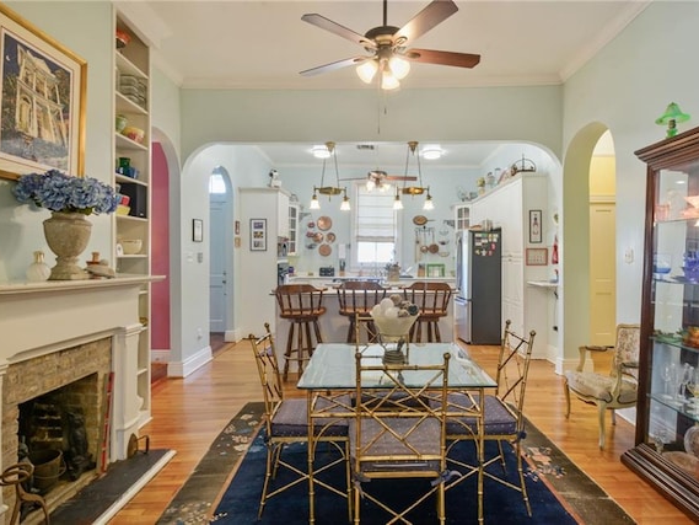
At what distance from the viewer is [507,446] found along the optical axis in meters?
2.91

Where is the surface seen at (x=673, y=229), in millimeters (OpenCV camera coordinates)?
(2003, -205, 2532)

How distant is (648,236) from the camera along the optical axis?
103 inches

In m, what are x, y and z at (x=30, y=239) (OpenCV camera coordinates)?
(-1.69, -0.12, 2.26)

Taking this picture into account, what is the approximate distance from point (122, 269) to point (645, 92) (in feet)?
14.3

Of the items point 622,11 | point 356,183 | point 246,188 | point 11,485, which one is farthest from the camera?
point 356,183

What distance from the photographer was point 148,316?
3.55 meters

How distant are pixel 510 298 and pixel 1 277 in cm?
543

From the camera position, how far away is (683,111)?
2693 mm

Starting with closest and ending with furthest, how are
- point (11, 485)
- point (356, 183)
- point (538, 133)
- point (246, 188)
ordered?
point (11, 485) → point (538, 133) → point (246, 188) → point (356, 183)

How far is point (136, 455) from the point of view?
278cm

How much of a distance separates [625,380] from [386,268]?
16.3ft

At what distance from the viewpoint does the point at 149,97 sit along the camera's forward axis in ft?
11.4

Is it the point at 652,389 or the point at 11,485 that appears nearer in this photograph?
the point at 11,485

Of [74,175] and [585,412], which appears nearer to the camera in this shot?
[74,175]

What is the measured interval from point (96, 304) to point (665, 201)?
3506 mm

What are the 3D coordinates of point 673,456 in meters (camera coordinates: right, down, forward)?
(1.90, 1.14, 2.40)

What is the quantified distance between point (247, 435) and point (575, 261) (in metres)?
3.68

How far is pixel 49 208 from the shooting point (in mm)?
2129

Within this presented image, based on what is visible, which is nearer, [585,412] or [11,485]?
[11,485]

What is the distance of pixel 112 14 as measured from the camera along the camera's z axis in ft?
9.67

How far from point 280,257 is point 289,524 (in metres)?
5.12

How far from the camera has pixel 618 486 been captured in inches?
95.7
